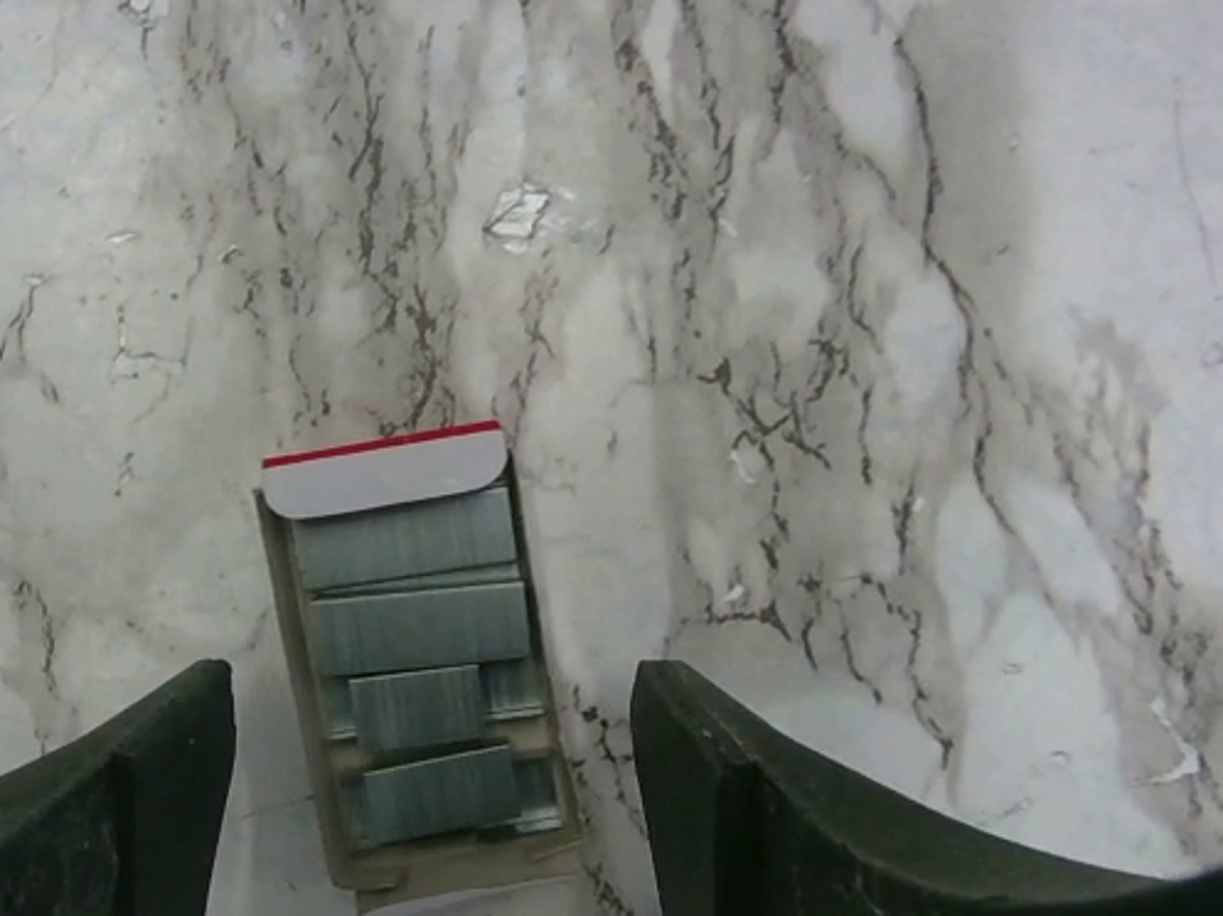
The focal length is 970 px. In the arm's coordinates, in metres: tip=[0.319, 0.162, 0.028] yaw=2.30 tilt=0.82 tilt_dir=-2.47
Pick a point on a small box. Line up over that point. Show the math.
Small box: at (392, 535)
Going straight down, the gripper lands at: (431, 670)
Offset right in the image ≈ -0.006 m
Offset up in the image ≈ 0.022 m
Image right, in the arm's axes = (cos(yaw), sin(yaw)) = (cos(2.30), sin(2.30)) = (-0.666, 0.746)
Image up, in the arm's axes = (-sin(yaw), cos(yaw)) = (-0.746, -0.666)
Move = offset right · image right + offset up · image up = -0.006 · (-0.666, 0.746) + 0.022 · (-0.746, -0.666) = (-0.012, -0.019) m
Target = tip + move = (0.319, 0.162) + (-0.012, -0.019) = (0.307, 0.143) m
Length of the move = √((-0.012)² + (-0.019)²) = 0.022 m
Lined up before moving (within 0.02 m)? 0.022 ≥ 0.02, so no
